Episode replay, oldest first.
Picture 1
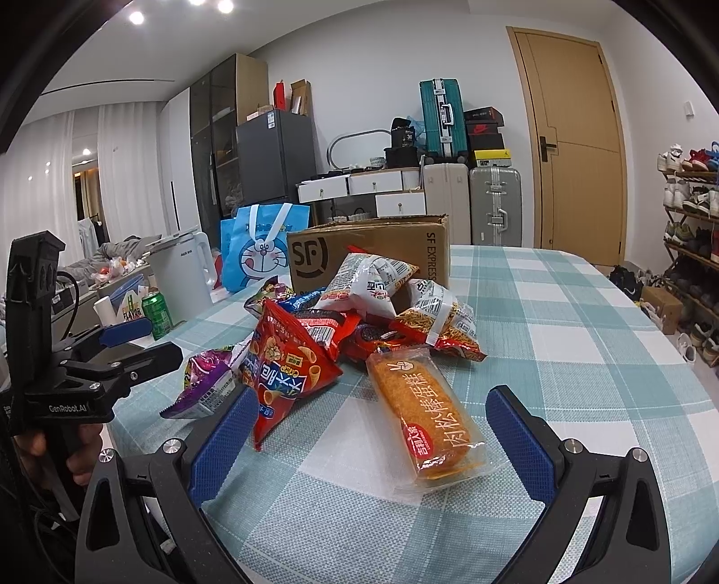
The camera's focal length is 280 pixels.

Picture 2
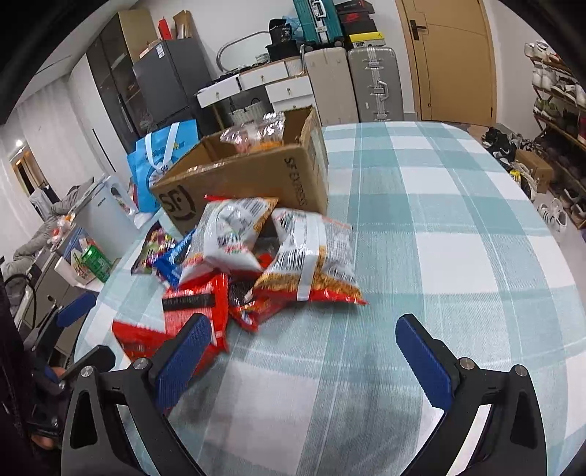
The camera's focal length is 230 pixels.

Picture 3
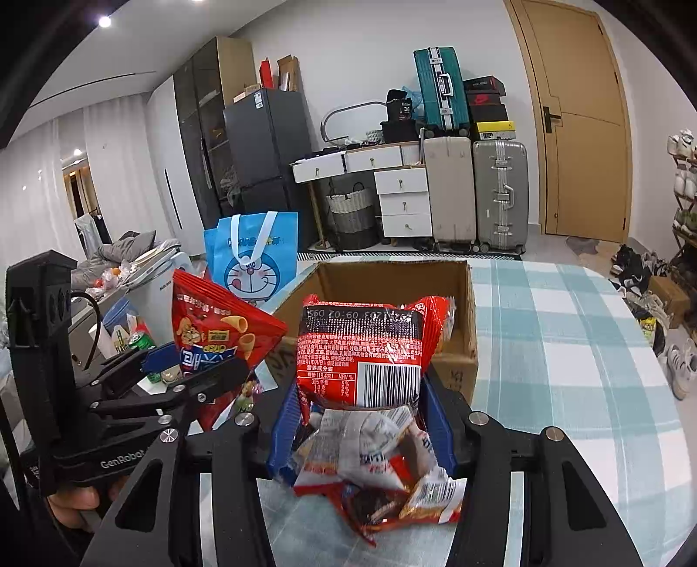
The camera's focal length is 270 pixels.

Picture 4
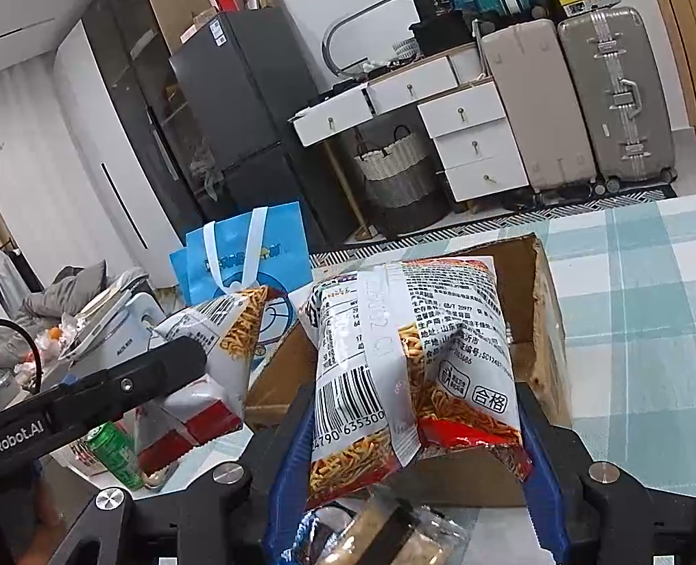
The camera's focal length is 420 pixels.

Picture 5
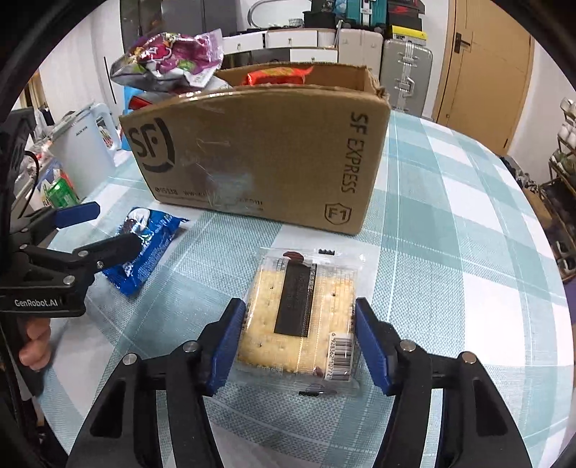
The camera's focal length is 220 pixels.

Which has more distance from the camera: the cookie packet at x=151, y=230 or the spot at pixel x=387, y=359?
the cookie packet at x=151, y=230
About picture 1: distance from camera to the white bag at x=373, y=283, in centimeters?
25.2 centimeters
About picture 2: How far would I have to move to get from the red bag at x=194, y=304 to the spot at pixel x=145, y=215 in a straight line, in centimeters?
72.8 centimeters
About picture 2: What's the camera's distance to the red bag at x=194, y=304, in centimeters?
17.0 centimeters
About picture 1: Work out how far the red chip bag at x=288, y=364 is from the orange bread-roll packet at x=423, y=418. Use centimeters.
9.8 centimeters
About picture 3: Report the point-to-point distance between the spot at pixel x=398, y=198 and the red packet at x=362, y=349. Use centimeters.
194.8 centimeters
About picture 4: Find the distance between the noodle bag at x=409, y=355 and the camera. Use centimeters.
10.5 centimeters
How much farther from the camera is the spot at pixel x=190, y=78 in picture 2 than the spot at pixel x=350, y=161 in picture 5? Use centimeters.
135.7 centimeters
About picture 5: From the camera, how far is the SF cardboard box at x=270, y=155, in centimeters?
11.9 centimeters
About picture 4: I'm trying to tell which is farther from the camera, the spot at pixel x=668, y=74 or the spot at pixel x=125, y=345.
the spot at pixel x=668, y=74
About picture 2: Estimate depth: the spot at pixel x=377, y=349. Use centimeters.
15.0 centimeters
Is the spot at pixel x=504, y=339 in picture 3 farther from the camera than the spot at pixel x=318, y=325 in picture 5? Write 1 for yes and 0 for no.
1
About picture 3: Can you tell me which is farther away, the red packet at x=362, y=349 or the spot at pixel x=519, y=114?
the spot at pixel x=519, y=114
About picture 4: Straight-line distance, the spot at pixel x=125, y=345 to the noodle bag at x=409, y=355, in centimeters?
65.6 centimeters
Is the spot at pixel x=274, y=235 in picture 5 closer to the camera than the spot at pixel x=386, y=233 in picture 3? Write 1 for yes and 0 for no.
1
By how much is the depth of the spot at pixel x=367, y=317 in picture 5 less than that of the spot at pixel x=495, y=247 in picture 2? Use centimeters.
7.8 centimeters
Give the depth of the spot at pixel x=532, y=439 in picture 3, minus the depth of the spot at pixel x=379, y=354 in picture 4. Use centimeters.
-4.2 centimeters
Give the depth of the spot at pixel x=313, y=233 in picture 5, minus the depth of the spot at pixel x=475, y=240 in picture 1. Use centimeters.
-173.6 centimeters
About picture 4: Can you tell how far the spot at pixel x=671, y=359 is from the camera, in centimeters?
24.6 centimeters
